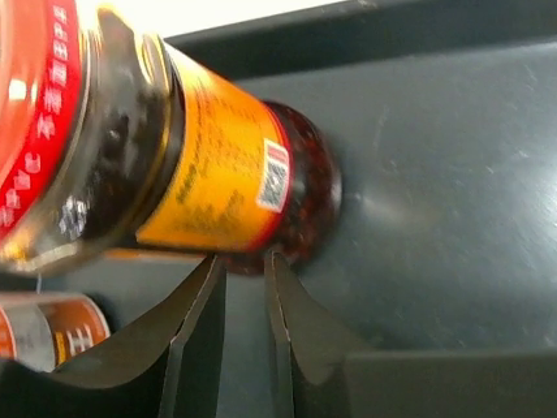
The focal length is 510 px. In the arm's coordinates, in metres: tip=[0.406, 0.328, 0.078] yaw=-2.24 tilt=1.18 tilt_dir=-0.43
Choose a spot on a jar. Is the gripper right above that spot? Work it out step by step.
Jar: at (29, 133)
Spot straight below the gripper: (244, 266)
Error right in the image: about 0.013 m (as if seen from straight overhead; perspective puts the point's pixel left of the landing spot)
Error up in the image: about 0.013 m
Image right, in the arm's axes = (cos(yaw), sin(yaw)) = (cos(-2.24), sin(-2.24)) = (-0.620, -0.784)
Image up, in the arm's axes = (-sin(yaw), cos(yaw)) = (0.784, -0.620)
Move = error right * image right + error up * image up = 0.013 * (-0.620, -0.784) + 0.013 * (0.784, -0.620) = (0.002, -0.018) m
Target = tip + move = (0.406, 0.328) + (0.002, -0.018) = (0.408, 0.310) m
Length of the move = sqrt(0.002^2 + (-0.018)^2) = 0.018 m
Lined up (within 0.02 m)? 0.018 < 0.02, so yes
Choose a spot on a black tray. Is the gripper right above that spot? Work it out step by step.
Black tray: at (491, 107)
Spot straight below the gripper: (244, 266)
Error right in the image: about 0.067 m
Error up in the image: about 0.053 m
Image right, in the arm's axes = (cos(yaw), sin(yaw)) = (cos(-2.24), sin(-2.24)) = (-0.620, -0.784)
Image up, in the arm's axes = (-sin(yaw), cos(yaw)) = (0.784, -0.620)
Move = error right * image right + error up * image up = 0.067 * (-0.620, -0.784) + 0.053 * (0.784, -0.620) = (0.000, -0.085) m
Target = tip + move = (0.406, 0.328) + (0.000, -0.085) = (0.406, 0.243) m
Length of the move = sqrt(0.000^2 + (-0.085)^2) = 0.085 m
Lined up (within 0.02 m)? 0.085 >= 0.02, so no
